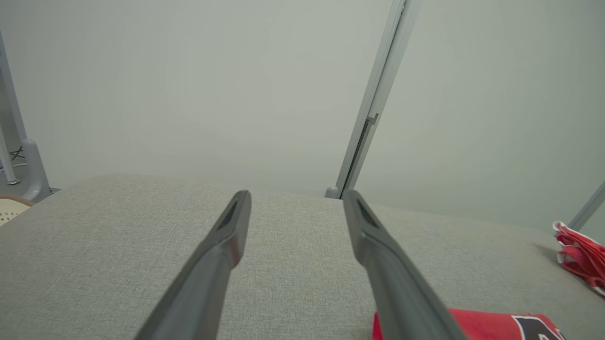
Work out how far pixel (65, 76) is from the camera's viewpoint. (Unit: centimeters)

59.5 centimeters

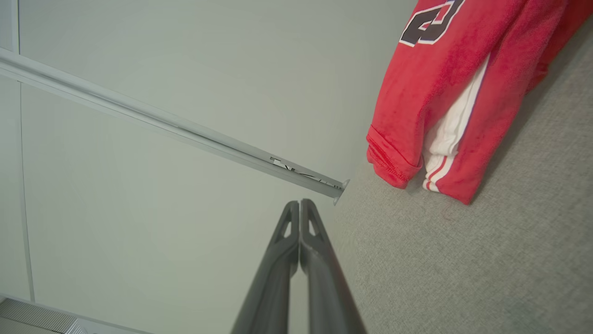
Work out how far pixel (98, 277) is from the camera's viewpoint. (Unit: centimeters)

90.2 centimeters

